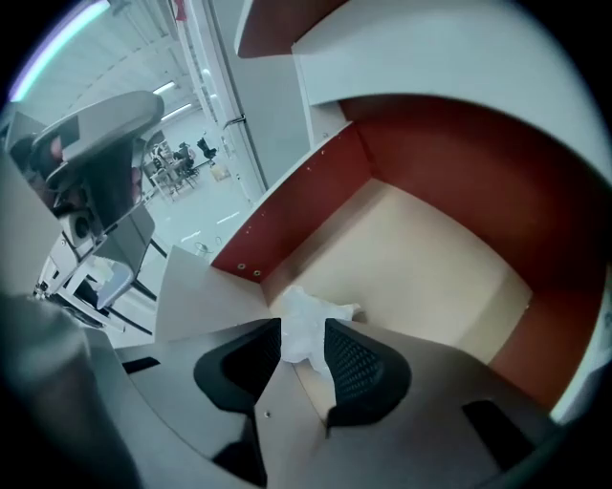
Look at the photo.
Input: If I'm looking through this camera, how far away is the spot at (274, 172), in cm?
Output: 48.9 centimeters.
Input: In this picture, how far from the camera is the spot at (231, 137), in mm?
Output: Roughly 355 millimeters.
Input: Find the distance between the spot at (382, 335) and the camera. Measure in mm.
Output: Around 69 millimeters.
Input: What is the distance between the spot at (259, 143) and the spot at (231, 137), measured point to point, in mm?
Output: That's roughly 92 millimeters.
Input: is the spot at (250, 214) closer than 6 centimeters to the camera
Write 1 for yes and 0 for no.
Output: 0
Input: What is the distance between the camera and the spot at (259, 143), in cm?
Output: 40.5 centimeters or so.
